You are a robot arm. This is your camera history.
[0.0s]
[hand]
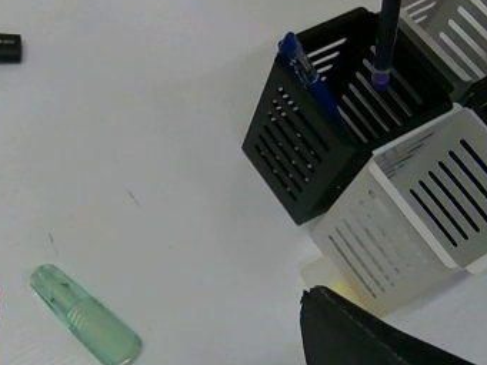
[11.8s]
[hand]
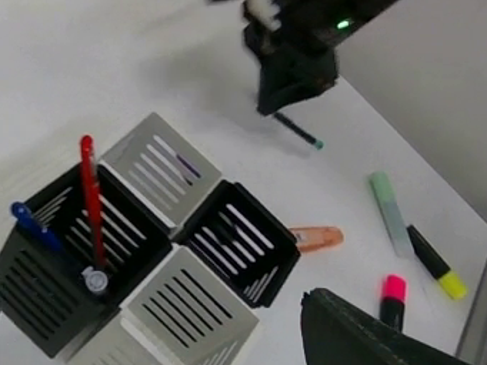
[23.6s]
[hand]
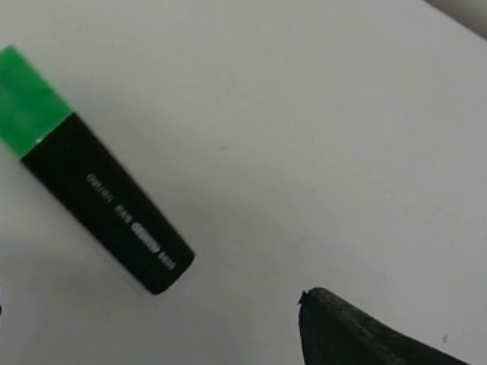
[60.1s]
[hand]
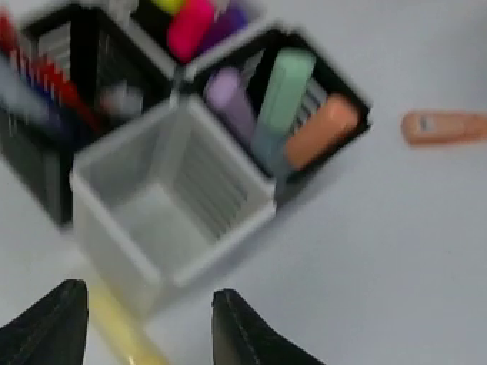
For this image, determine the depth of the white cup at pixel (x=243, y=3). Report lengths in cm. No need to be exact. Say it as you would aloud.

Thirty-six centimetres

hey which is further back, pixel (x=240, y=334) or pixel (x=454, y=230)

Pixel (x=454, y=230)

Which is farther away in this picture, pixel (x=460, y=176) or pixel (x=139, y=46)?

Pixel (x=460, y=176)

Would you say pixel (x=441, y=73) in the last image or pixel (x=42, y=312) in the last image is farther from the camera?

Pixel (x=441, y=73) in the last image

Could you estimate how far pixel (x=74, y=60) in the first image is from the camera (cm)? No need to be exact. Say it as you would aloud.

Forty-four centimetres

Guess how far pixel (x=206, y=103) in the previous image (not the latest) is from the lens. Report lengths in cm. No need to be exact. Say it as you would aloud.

Twenty-four centimetres

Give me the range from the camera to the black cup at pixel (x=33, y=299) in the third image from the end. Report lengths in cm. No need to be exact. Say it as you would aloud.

Thirty-five centimetres

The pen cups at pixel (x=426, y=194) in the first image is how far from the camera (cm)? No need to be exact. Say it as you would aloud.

Forty-one centimetres

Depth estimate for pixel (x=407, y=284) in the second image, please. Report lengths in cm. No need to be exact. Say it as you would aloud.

Sixty-eight centimetres

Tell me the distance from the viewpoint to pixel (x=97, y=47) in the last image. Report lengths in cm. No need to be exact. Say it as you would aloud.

Thirty-four centimetres

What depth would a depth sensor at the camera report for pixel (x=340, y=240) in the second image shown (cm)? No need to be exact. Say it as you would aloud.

Sixty-four centimetres

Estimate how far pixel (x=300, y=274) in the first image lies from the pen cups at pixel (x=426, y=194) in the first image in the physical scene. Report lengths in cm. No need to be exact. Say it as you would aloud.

Ten centimetres

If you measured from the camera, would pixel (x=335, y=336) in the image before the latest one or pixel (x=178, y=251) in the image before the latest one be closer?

Pixel (x=335, y=336) in the image before the latest one

